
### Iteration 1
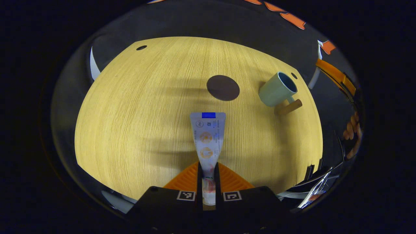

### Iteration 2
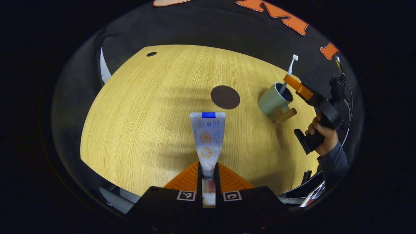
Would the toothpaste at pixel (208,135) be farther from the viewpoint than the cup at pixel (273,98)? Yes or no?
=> no
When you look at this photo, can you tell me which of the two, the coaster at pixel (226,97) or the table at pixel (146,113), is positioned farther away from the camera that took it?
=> the coaster
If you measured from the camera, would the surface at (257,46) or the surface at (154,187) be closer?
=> the surface at (154,187)
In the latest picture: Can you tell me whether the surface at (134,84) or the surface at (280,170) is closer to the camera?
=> the surface at (280,170)
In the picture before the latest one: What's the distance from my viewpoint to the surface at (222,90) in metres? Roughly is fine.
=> about 0.28 m
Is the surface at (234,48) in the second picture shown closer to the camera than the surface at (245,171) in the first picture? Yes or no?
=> no
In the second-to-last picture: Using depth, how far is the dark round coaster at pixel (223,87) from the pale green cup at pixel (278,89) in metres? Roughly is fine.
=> about 0.16 m
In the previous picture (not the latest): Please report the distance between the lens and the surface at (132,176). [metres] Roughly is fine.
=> about 0.16 m
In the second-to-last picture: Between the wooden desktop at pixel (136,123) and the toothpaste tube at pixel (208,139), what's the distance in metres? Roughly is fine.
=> about 0.19 m
